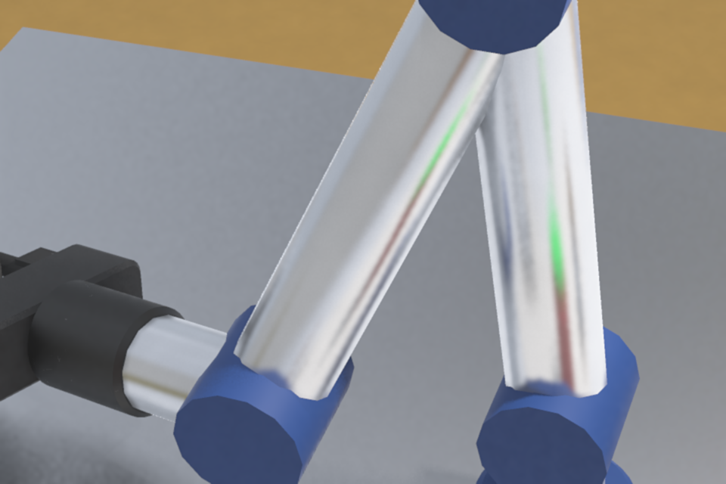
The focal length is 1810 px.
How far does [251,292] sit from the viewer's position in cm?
112.1

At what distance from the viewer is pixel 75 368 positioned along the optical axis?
89.4 cm

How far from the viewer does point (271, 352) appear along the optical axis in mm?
821

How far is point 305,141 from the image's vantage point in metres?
1.25

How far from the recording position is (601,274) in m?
1.12

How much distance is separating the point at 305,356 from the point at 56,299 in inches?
6.34

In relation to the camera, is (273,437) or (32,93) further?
(32,93)

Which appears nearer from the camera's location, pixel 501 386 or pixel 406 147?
pixel 406 147

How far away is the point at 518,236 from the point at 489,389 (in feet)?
0.84

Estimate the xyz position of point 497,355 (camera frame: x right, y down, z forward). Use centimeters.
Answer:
(7.9, 6.7, 106.7)

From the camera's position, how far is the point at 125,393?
884mm

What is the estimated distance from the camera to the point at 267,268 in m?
1.14

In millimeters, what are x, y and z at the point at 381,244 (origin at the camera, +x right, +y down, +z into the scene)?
(8, 1, 789)

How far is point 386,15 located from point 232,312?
6.663ft

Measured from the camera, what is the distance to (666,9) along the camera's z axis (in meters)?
3.07

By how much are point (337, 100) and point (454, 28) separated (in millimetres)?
556

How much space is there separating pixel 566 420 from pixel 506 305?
0.205 feet

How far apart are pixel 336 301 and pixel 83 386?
0.16 meters

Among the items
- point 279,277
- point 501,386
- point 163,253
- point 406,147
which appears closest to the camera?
point 406,147

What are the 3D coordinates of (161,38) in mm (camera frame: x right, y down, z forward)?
(-341, -345, 3054)

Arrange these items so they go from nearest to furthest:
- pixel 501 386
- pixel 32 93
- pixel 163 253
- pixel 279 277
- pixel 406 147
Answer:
pixel 406 147, pixel 279 277, pixel 501 386, pixel 163 253, pixel 32 93

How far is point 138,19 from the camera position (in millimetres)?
3106
